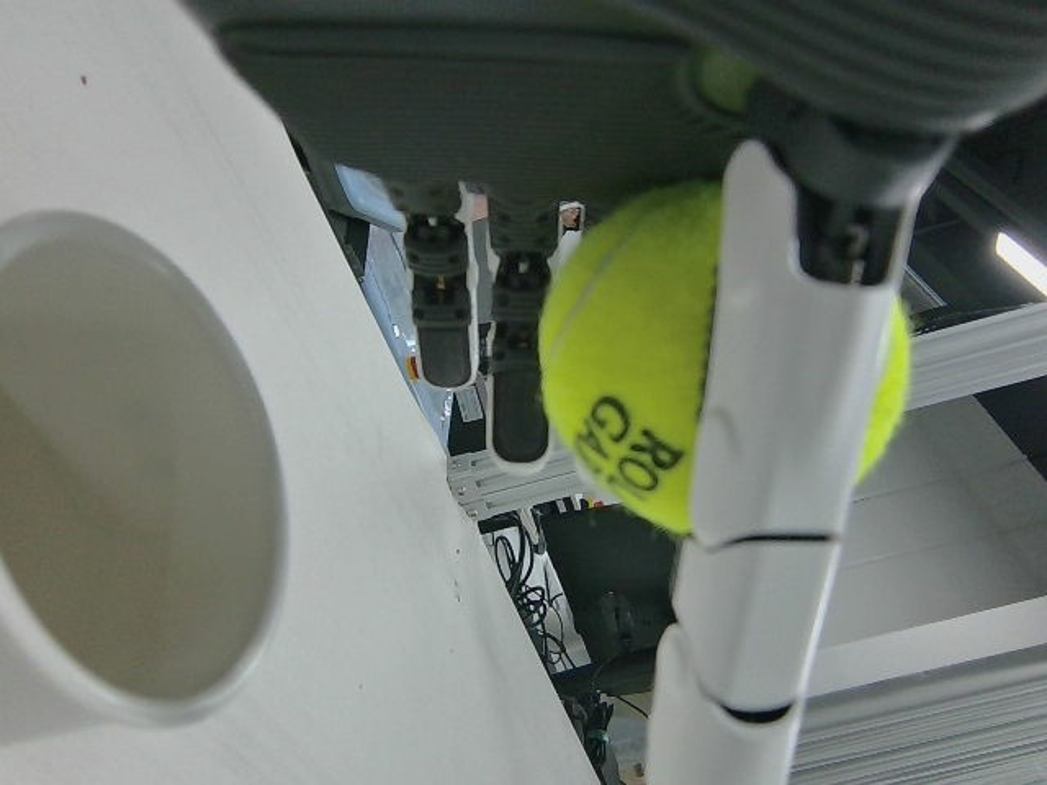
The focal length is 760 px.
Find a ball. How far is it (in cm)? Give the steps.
Pixel: (627, 314)
Edge pixels: (607, 489), (640, 197)
Apparent size = √((640 − 607)² + (489 − 197)²) = 294 px
Physical size ≈ 4.0 cm
Distance from the camera = focal length × physical size ÷ apparent size = 760 × 4.0 ÷ 294 = 10.3 cm
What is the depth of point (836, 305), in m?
0.075
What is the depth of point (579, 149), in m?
0.088
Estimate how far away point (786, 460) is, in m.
0.081
